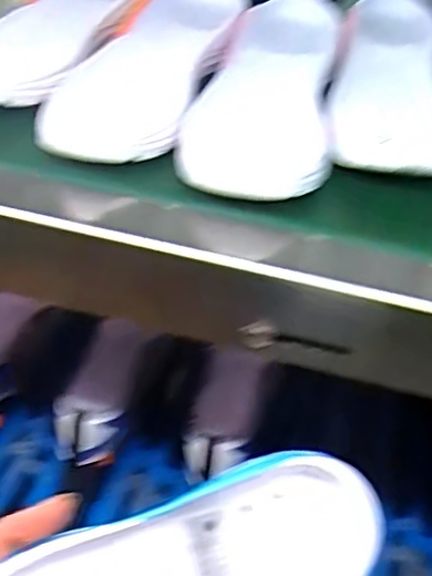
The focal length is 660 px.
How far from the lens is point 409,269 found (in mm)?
403

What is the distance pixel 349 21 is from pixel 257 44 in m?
0.100

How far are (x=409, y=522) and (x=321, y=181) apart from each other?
46.2cm

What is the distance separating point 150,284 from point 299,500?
0.155 metres

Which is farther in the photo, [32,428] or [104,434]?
[32,428]

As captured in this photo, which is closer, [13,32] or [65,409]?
[13,32]

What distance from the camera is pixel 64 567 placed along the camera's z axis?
325 millimetres

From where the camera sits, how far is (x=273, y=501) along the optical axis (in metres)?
0.356

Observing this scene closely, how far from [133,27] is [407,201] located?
0.897 ft

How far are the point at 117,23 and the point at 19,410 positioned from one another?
466 millimetres

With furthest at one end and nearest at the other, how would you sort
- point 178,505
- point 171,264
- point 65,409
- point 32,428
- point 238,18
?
point 32,428
point 65,409
point 238,18
point 171,264
point 178,505

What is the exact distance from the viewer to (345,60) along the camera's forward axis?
1.682 ft

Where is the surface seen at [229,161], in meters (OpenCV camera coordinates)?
(0.010, -0.093, 0.475)

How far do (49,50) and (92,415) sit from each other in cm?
35.3

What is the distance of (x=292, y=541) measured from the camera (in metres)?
0.349

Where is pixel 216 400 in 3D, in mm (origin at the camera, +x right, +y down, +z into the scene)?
(1, 125, 755)

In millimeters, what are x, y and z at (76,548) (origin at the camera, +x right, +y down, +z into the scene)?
(-64, 120, 322)

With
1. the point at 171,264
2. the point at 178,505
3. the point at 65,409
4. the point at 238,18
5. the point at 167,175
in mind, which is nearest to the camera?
the point at 178,505

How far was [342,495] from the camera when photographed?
34.7cm

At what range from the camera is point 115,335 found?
2.532 ft

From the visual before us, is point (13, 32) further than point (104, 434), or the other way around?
point (104, 434)

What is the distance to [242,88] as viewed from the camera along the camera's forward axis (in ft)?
1.557

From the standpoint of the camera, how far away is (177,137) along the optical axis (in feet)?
1.484
